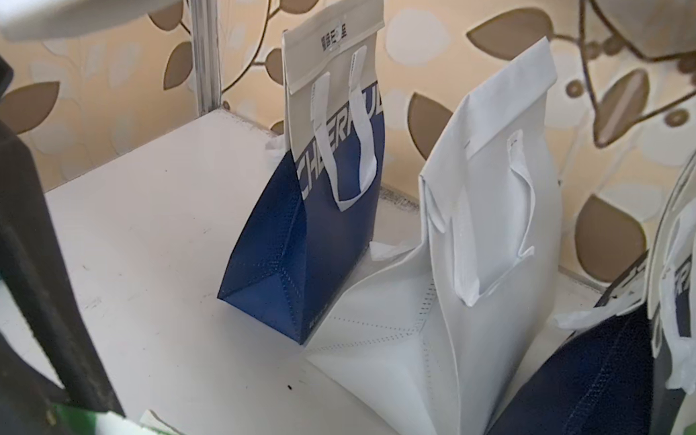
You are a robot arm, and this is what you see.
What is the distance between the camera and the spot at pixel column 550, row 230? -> around 0.456 m
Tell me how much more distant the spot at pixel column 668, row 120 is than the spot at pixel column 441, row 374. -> around 0.176 m
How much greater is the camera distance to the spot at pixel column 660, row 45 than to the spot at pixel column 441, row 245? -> around 0.207 m
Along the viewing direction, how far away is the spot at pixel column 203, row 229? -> around 0.571 m
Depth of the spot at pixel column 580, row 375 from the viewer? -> around 0.330 m
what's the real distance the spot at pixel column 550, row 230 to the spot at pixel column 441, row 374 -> around 0.179 m
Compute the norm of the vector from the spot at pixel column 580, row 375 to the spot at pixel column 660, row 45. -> around 0.322 m
